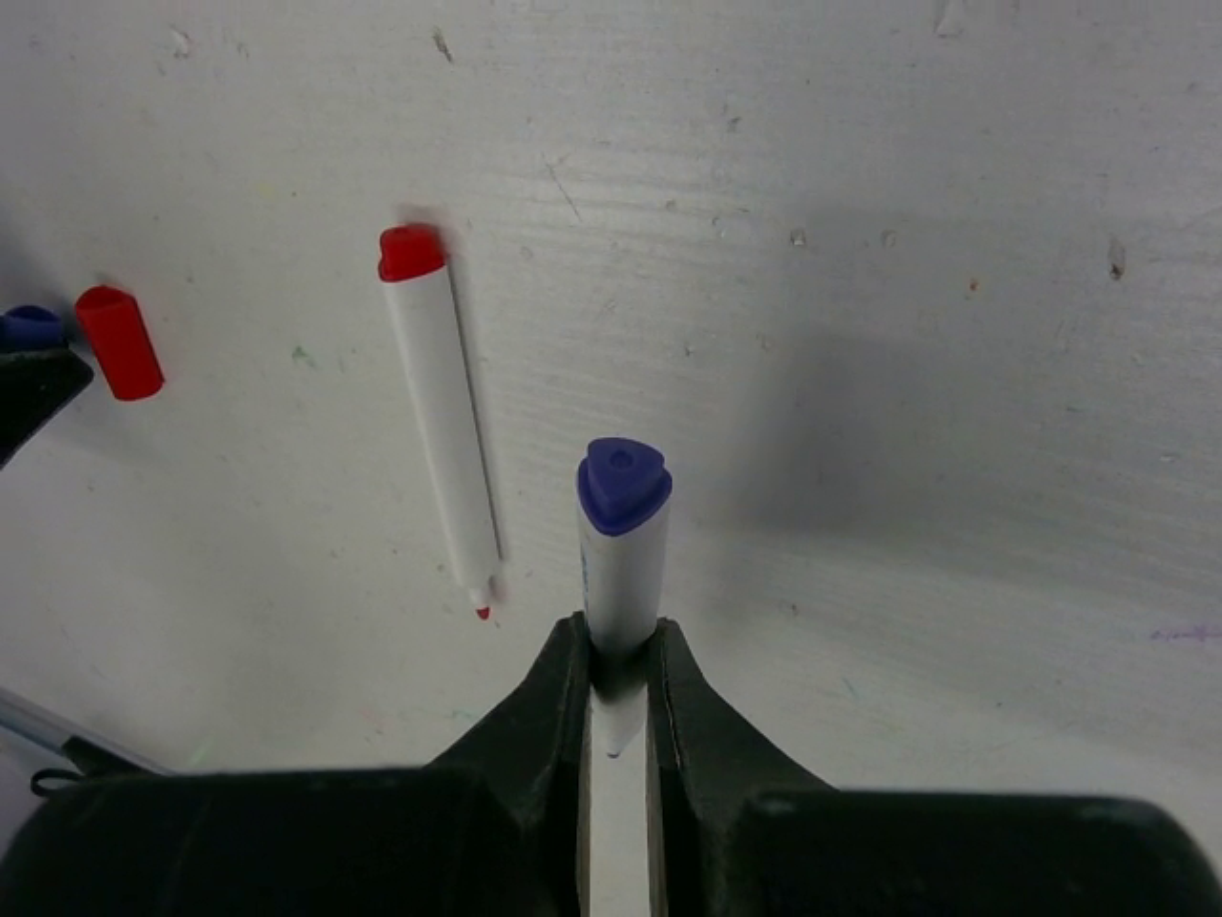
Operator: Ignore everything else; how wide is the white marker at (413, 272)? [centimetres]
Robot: 1.2 cm.
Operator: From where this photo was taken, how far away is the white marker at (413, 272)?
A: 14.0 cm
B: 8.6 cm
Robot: A
